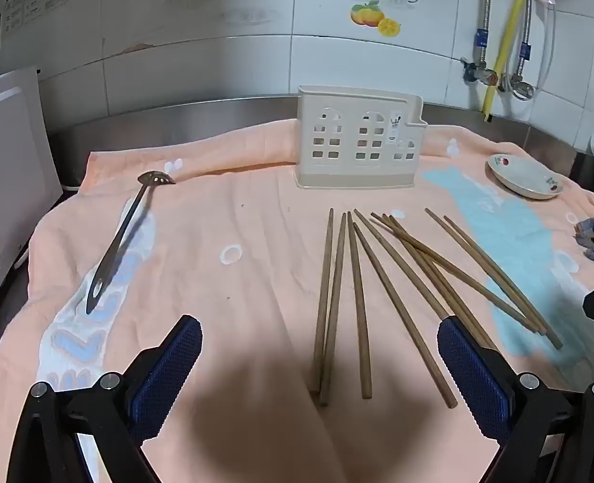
1. depth of the point at <109, 138>
Answer in a sentence.
From the lens, the point at <109, 138> is about 41.1 cm away.
2. Seen from the camera, which is farther off, the point at <319, 141> or the point at <344, 294>? Answer in a sentence.
When the point at <319, 141> and the point at <344, 294> are compared by camera distance, the farther is the point at <319, 141>.
3. Relative to the camera, is the point at <151, 424> nearer than the point at <451, 398>?
Yes
4. Identify whichever of the point at <553, 361> and the point at <464, 242> lies farther from the camera. Answer in a sentence.
Between the point at <553, 361> and the point at <464, 242>, the greater distance from the camera belongs to the point at <464, 242>.
